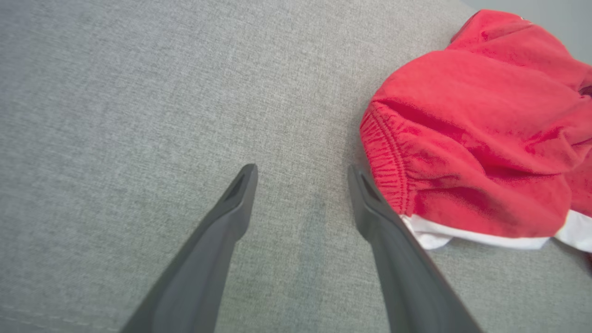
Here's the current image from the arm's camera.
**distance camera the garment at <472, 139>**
Approx. 120 mm.

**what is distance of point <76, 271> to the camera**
Approx. 92 mm.

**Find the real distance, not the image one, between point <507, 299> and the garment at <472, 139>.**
Approx. 124 mm.

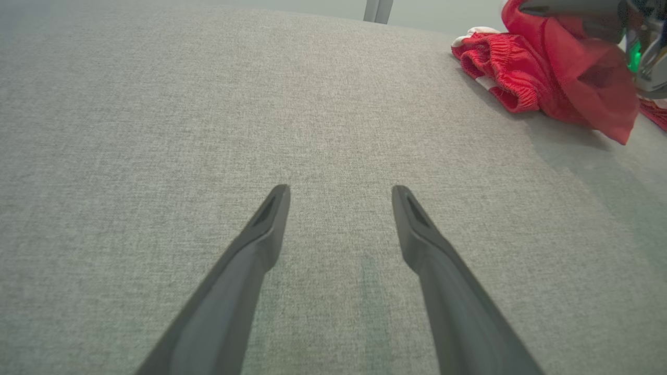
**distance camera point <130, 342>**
Approx. 100 mm.

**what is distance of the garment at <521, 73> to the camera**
Approx. 228 mm.

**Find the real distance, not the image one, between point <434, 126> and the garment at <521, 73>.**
Approx. 108 mm.

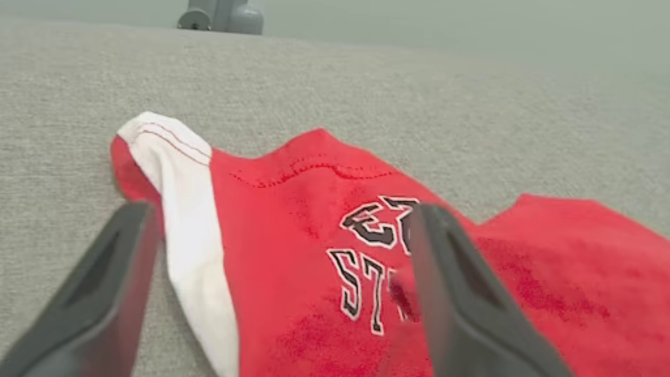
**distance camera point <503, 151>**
Approx. 342 mm.

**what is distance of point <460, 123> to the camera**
Approx. 358 mm.

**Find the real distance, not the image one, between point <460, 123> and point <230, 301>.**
Approx. 207 mm.

